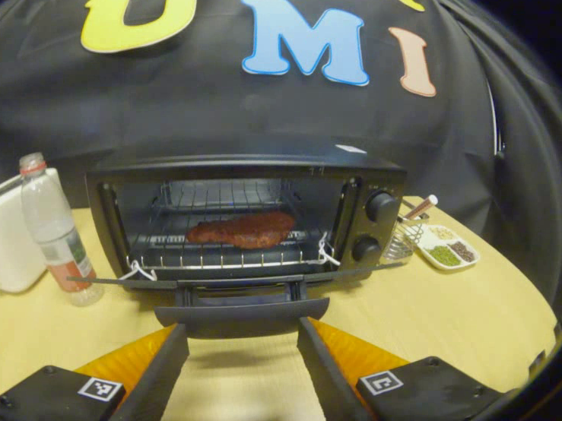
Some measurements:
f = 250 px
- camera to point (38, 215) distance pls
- Around 15.9 centimetres.
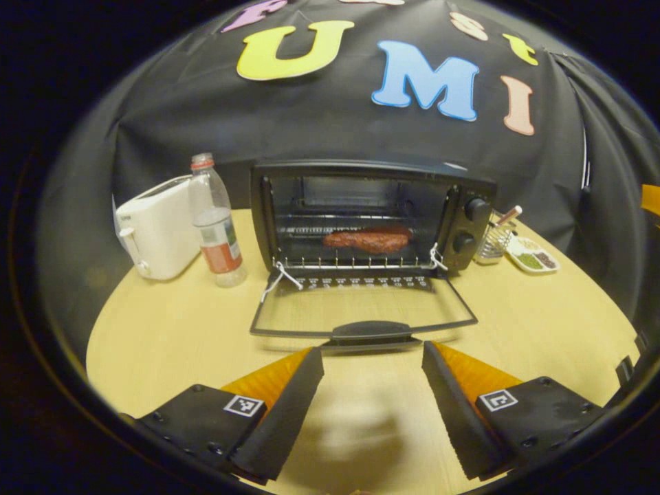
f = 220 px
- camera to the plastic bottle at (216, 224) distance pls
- Around 29.1 centimetres.
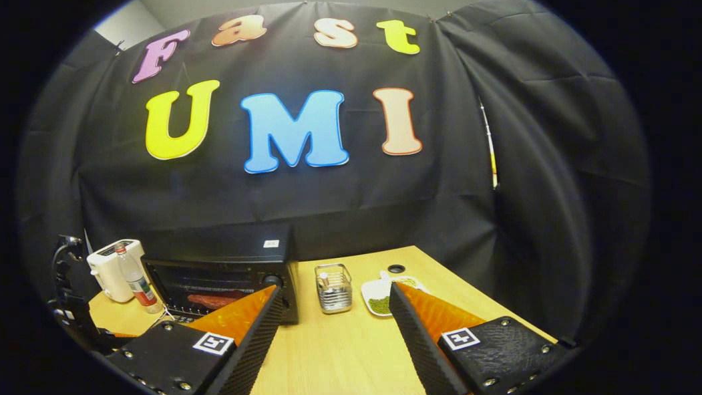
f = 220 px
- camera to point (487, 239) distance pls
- Around 71.6 centimetres.
